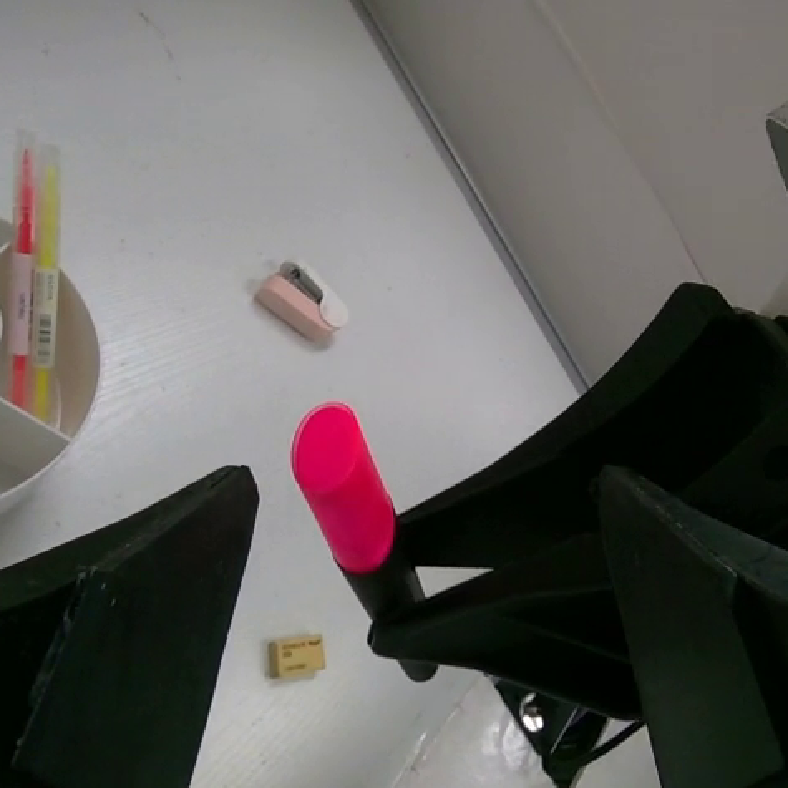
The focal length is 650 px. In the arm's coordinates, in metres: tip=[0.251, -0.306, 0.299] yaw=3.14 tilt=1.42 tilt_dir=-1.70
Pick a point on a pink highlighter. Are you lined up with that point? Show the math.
Pink highlighter: at (334, 465)
Spot straight below the gripper: (96, 633)
Offset right in the image: about -0.021 m (measured in the arm's xy plane; from this camera angle, the point appears right of the landing spot)
Offset up in the image: about -0.001 m
Image right, in the arm's axes = (cos(yaw), sin(yaw)) = (cos(3.14), sin(3.14)) = (-1.000, 0.002)
Image up, in the arm's axes = (-sin(yaw), cos(yaw)) = (-0.002, -1.000)
Move = offset right * image right + offset up * image up = -0.021 * (-1.000, 0.002) + (-0.001) * (-0.002, -1.000) = (0.021, 0.001) m
New position = tip + move = (0.251, -0.306) + (0.021, 0.001) = (0.272, -0.305) m
Length of the move = sqrt(0.021^2 + 0.001^2) = 0.021 m
Lined up (within 0.02 m)? 0.021 >= 0.02, so no
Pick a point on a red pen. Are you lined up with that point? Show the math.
Red pen: at (20, 299)
Spot straight below the gripper: (96, 633)
Offset right in the image: about -0.084 m
Offset up in the image: about 0.129 m
Image right, in the arm's axes = (cos(yaw), sin(yaw)) = (cos(3.14), sin(3.14)) = (-1.000, 0.002)
Image up, in the arm's axes = (-sin(yaw), cos(yaw)) = (-0.002, -1.000)
Move = offset right * image right + offset up * image up = -0.084 * (-1.000, 0.002) + 0.129 * (-0.002, -1.000) = (0.084, -0.129) m
New position = tip + move = (0.251, -0.306) + (0.084, -0.129) = (0.335, -0.435) m
Length of the move = sqrt(0.084^2 + (-0.129)^2) = 0.154 m
Lined up (within 0.02 m)? 0.154 >= 0.02, so no
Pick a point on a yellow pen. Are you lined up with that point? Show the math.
Yellow pen: at (45, 274)
Spot straight below the gripper: (96, 633)
Offset right in the image: about -0.079 m
Offset up in the image: about 0.140 m
Image right, in the arm's axes = (cos(yaw), sin(yaw)) = (cos(3.14), sin(3.14)) = (-1.000, 0.002)
Image up, in the arm's axes = (-sin(yaw), cos(yaw)) = (-0.002, -1.000)
Move = offset right * image right + offset up * image up = -0.079 * (-1.000, 0.002) + 0.140 * (-0.002, -1.000) = (0.079, -0.140) m
New position = tip + move = (0.251, -0.306) + (0.079, -0.140) = (0.330, -0.446) m
Length of the move = sqrt(0.079^2 + (-0.140)^2) = 0.161 m
Lined up (within 0.02 m)? 0.161 >= 0.02, so no
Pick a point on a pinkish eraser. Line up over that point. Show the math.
Pinkish eraser: at (277, 294)
Spot straight below the gripper: (96, 633)
Offset right in the image: about 0.063 m
Offset up in the image: about 0.240 m
Image right, in the arm's axes = (cos(yaw), sin(yaw)) = (cos(3.14), sin(3.14)) = (-1.000, 0.002)
Image up, in the arm's axes = (-sin(yaw), cos(yaw)) = (-0.002, -1.000)
Move = offset right * image right + offset up * image up = 0.063 * (-1.000, 0.002) + 0.240 * (-0.002, -1.000) = (-0.063, -0.240) m
New position = tip + move = (0.251, -0.306) + (-0.063, -0.240) = (0.188, -0.546) m
Length of the move = sqrt((-0.063)^2 + (-0.240)^2) = 0.248 m
Lined up before moving (within 0.02 m)? 0.248 >= 0.02, so no
